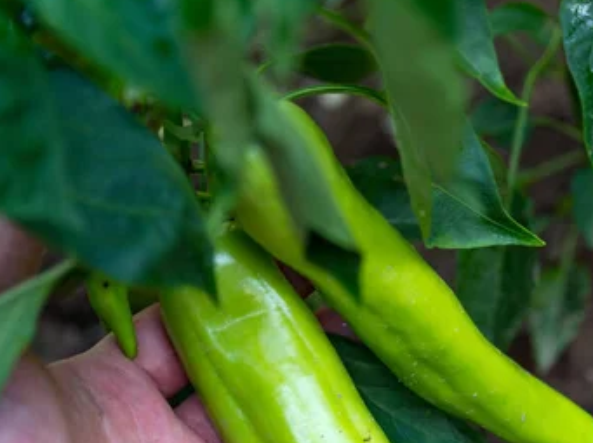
What distance is the plant stem at <524, 112> from the camera at?
=> Approximately 59.5 cm.
Depth to the green pepper at <305, 440>, please.
=> Approximately 48.4 cm.
What's the additional depth of point <592, 365> compared with point <216, 362>?
=> Approximately 23.8 cm.
Camera-to-point <228, 91> range?
=> Approximately 35.8 cm.
How far do you reckon the green pepper at <305, 440> is from the plant stem at <524, 112>?
=> Approximately 17.3 cm.
What's the camera's distance to point <522, 391>?
=> Approximately 52.0 cm.
